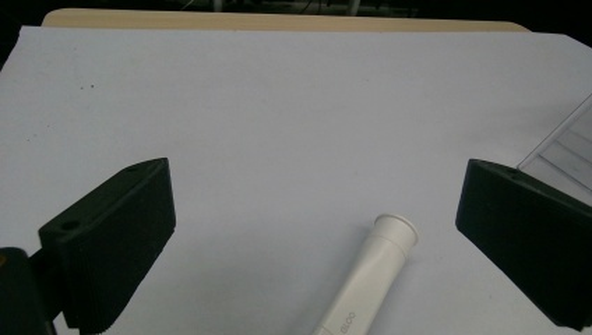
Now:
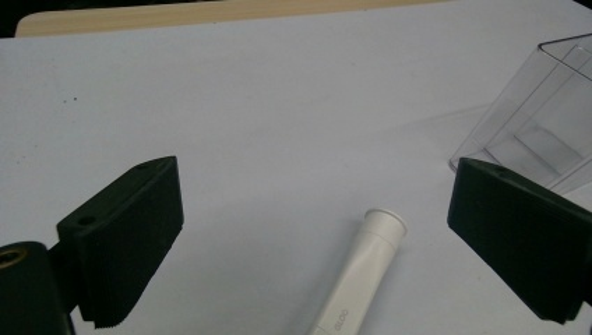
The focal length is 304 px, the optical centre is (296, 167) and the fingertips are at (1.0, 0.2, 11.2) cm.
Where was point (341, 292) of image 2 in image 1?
[348, 294]
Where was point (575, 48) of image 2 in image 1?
out of view
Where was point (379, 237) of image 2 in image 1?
[390, 242]
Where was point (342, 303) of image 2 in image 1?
[349, 306]
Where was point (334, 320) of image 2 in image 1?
[340, 322]
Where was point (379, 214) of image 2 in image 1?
[390, 219]
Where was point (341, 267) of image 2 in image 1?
[349, 270]
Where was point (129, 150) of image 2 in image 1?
[139, 141]
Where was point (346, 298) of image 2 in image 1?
[354, 300]
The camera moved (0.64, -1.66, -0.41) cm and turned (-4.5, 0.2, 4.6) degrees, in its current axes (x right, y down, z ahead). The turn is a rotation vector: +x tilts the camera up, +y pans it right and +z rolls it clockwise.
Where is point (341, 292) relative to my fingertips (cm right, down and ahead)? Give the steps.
Same point in image 1: (348, 294)
Lens distortion: small
Corrected for the turn = (348, 294) rotated by (4.5, -0.2, -4.6) degrees = (354, 262)
Parallax in y = 262 - 292 = -30 px
Pixels from centre = 262 - 167 = 95 px
Depth = (focal length * move down - pixels from centre * move ahead) / parallax = (304 * (-1.66) - 95 * (-0.41)) / (-30) = (-504.64 - (-38.95)) / (-30) = -465.69 / (-30) = 15.5 cm
Right of the camera = (x - centre x) * depth / focal length = (341 - 296) * 15.5 / 304 = 2.3 cm
Down from the camera = (y - centre y) * depth / focal length = (292 - 167) * 15.5 / 304 = 6.4 cm
From the fingertips = (right, down, depth) - fingertips = (2.3, 6.4, 15.5) - (1.0, 0.2, 11.2) = (1.3, 6.2, 4.3) cm
Would closing now pinch that exact spot? no
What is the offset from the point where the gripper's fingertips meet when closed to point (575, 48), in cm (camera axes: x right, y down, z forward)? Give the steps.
Same point in image 1: out of view, so can't triangulate
Depth by eye ~ 18.3 cm
Right of the camera ~ 17.0 cm
Down from the camera ~ -7.3 cm
From the fingertips = (right, down, depth) - fingertips = (17.0, -7.3, 18.3) - (1.0, 0.2, 11.2) = (16.0, -7.5, 7.1) cm
Would closing now pinch that exact spot? no
